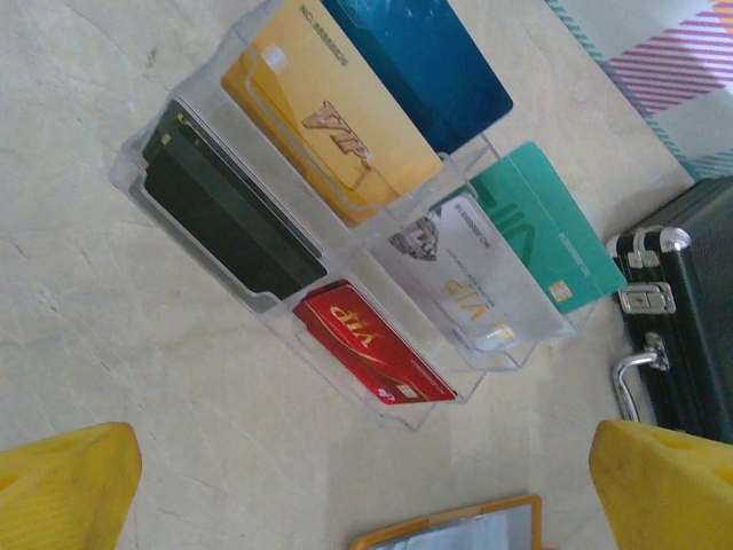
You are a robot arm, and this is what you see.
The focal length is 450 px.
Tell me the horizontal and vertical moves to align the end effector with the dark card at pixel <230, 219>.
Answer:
57 mm left / 9 mm up
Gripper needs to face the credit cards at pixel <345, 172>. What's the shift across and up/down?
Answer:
7 mm left / 27 mm up
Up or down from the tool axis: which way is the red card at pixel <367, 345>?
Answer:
down
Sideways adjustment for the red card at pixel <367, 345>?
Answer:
3 mm right
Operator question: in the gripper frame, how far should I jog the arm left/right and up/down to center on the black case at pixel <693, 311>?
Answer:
262 mm right / 106 mm down
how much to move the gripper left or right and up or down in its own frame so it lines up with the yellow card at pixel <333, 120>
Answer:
11 mm left / 49 mm up
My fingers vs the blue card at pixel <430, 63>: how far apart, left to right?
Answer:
27 mm right
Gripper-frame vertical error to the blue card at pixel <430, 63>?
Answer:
70 mm up
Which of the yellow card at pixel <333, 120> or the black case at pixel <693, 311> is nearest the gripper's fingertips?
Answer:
the yellow card
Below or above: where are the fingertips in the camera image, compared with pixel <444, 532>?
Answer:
above
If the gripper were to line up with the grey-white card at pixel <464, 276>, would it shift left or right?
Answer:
right
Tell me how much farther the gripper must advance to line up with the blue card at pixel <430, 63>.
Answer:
approximately 124 mm
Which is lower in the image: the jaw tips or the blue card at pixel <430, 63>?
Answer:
the jaw tips
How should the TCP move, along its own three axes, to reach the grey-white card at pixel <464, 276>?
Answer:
49 mm right / 21 mm down / 122 mm forward
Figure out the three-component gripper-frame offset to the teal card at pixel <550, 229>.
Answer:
87 mm right / 1 mm up / 126 mm forward
